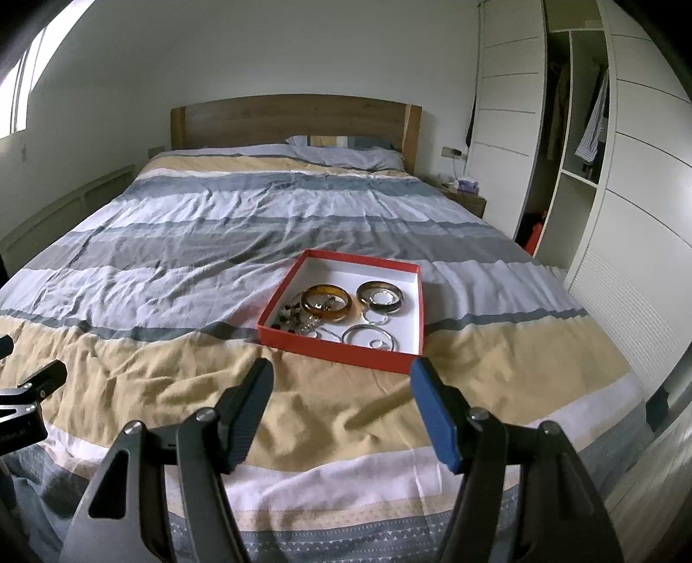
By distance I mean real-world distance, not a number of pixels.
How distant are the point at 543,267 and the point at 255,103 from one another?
1891 millimetres

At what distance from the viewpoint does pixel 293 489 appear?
0.589 ft

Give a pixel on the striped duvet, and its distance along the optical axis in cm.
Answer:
[216,243], 54.3 cm

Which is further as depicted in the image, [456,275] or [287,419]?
[456,275]

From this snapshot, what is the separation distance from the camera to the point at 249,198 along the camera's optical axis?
0.849 meters

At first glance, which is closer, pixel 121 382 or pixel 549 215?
pixel 121 382

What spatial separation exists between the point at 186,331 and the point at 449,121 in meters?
2.191

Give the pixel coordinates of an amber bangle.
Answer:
[327, 303]

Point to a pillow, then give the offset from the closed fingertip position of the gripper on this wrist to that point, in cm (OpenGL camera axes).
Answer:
(346,153), offset (2.6, 88.5, -136.1)

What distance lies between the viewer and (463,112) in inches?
62.92

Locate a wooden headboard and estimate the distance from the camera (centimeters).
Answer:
[294,119], 153.2 centimeters

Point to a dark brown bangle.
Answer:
[382,296]

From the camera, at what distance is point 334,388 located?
286 millimetres

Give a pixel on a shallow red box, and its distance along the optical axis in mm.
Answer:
(346, 353), 306 mm

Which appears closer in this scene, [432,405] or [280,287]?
[432,405]

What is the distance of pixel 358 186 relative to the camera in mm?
1076

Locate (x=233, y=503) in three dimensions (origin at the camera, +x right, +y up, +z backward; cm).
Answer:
(-9.4, -18.3, -16.1)

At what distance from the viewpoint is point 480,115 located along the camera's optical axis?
1.517 m

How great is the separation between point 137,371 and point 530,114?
198.0cm

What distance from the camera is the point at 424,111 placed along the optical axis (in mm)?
1600

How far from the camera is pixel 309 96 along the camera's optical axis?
1.453 meters

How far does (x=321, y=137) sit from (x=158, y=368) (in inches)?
68.92

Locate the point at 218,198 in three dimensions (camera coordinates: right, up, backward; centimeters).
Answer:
(-44.1, 33.0, -83.4)
